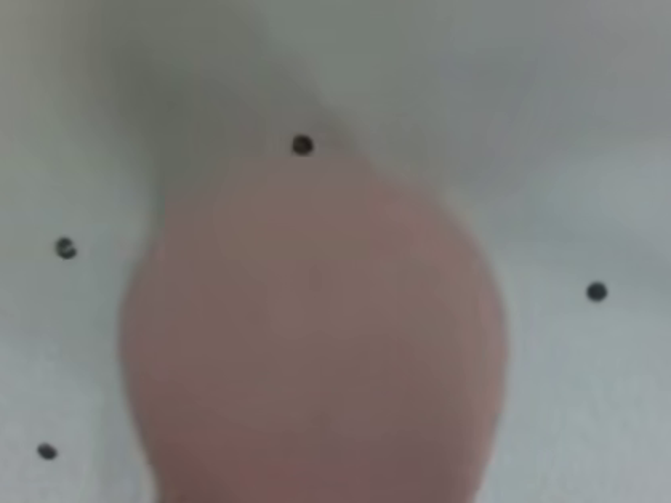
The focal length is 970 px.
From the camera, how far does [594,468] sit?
0.466ft

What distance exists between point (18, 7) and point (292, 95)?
0.035m

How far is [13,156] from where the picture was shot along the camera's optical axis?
0.405ft

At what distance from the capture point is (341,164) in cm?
12.4

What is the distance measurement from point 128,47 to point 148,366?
4.3 centimetres

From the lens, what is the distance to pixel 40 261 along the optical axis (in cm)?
12.9

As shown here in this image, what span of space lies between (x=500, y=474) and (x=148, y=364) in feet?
0.172

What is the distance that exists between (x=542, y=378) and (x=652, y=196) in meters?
0.029

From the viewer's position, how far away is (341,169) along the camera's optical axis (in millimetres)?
124

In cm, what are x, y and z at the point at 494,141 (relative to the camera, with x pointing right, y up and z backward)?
(2.0, 1.4, -12.4)

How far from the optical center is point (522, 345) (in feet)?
0.442

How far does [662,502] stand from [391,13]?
0.080 m

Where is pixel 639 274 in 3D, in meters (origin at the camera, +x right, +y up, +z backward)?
(0.040, -0.003, -0.131)

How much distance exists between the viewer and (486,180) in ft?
0.413

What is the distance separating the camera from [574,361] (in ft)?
0.445

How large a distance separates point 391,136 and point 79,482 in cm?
6.8

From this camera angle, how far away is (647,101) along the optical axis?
12.3 centimetres

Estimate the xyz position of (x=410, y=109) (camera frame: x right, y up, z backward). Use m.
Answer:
(0.009, 0.018, -0.122)
